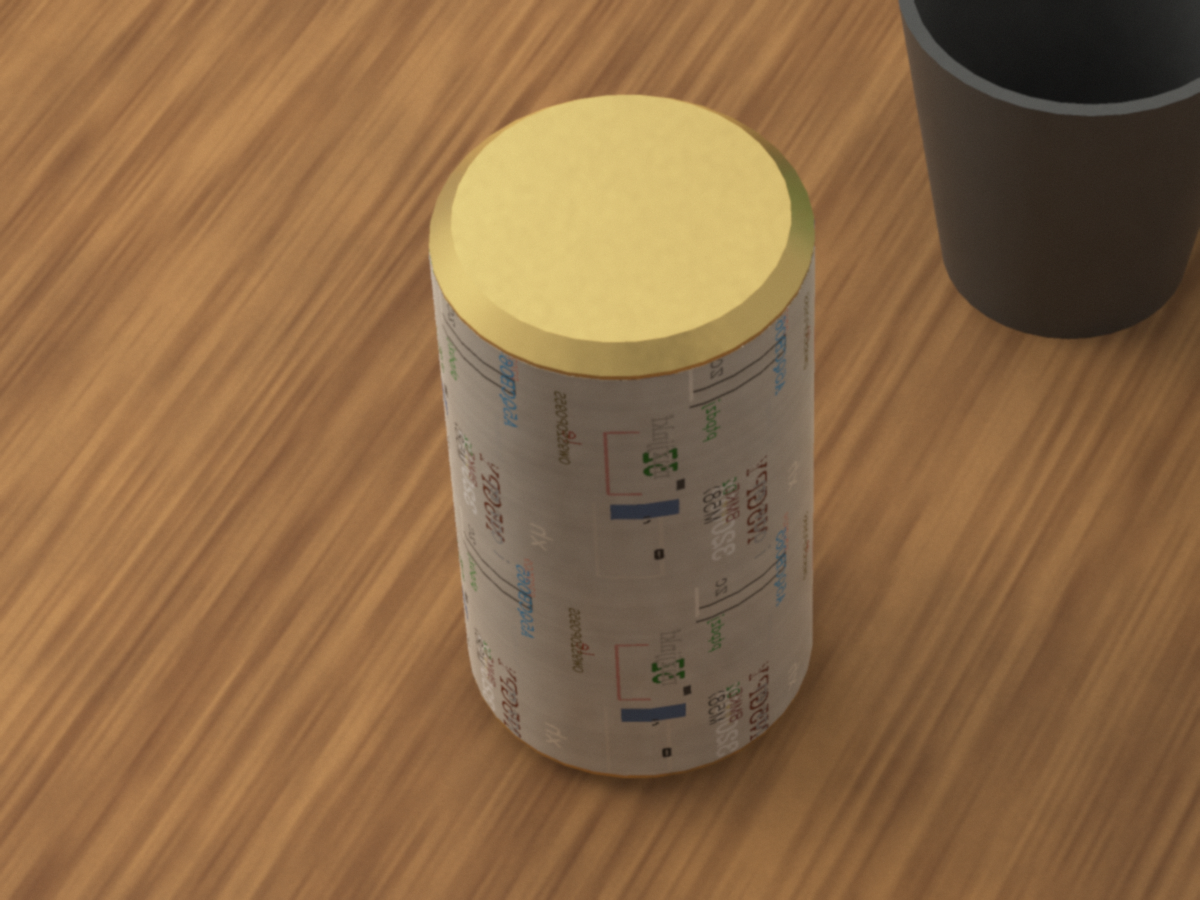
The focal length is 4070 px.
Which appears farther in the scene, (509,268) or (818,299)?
(818,299)

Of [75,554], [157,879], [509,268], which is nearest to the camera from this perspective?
[509,268]

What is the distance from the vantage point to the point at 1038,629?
0.785m

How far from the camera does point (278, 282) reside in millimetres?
851

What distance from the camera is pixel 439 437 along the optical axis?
2.697 ft

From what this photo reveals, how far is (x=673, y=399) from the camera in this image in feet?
2.230

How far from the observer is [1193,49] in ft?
2.707

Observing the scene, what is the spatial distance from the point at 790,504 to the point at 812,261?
5.3 centimetres

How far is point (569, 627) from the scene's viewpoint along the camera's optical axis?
0.729 meters

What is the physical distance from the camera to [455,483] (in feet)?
2.402

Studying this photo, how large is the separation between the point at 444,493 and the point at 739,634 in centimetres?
9.8

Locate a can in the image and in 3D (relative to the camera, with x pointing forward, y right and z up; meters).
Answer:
[630,429], at (0.684, 0.005, 0.003)

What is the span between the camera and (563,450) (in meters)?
0.691

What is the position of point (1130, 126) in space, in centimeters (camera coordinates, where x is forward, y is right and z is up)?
(77.2, 10.1, 6.1)

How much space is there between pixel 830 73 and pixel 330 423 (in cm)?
14.3

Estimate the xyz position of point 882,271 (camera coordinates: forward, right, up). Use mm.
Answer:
(847, 59, 37)

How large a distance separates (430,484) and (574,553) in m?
0.107

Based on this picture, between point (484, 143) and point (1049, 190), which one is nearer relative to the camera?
point (484, 143)
